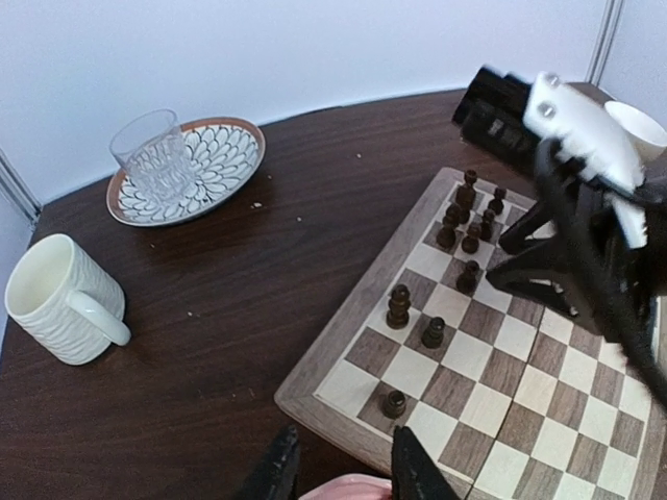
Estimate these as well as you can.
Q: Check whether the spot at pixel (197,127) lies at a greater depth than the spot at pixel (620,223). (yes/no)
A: Yes
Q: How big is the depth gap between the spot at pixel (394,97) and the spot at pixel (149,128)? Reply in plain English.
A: Roughly 17.1 centimetres farther from the camera.
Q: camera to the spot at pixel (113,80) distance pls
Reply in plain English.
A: About 37.1 centimetres.
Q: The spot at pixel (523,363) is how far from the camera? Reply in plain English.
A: 22.3 centimetres.
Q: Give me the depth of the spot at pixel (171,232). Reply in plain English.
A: 35.9 centimetres, roughly.
